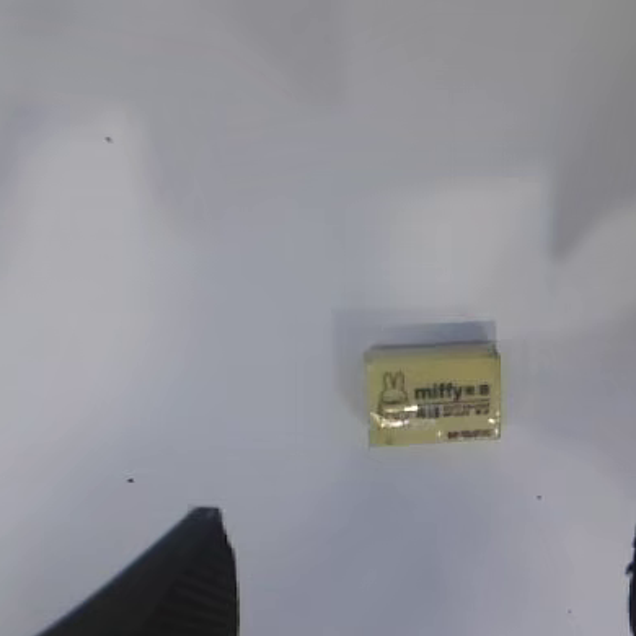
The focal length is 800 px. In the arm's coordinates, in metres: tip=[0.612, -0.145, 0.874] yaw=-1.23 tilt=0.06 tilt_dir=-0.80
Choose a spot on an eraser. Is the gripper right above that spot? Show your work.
Eraser: at (429, 392)
Where the gripper would land: (410, 361)
Offset right in the image ≈ 0.005 m
Offset up in the image ≈ -0.007 m
Image right, in the arm's axes = (cos(yaw), sin(yaw)) = (cos(-1.23), sin(-1.23)) = (0.334, -0.942)
Image up, in the arm's axes = (-sin(yaw), cos(yaw)) = (0.942, 0.334)
Move = offset right × image right + offset up × image up = 0.005 × (0.334, -0.942) + (-0.007) × (0.942, 0.334) = (-0.005, -0.007) m
Goal = tip + move = (0.612, -0.145) + (-0.005, -0.007) = (0.607, -0.152) m
Length of the move = √((-0.005)² + (-0.007)²) = 0.009 m
Lined up (within 0.02 m)? 0.009 < 0.02, so yes
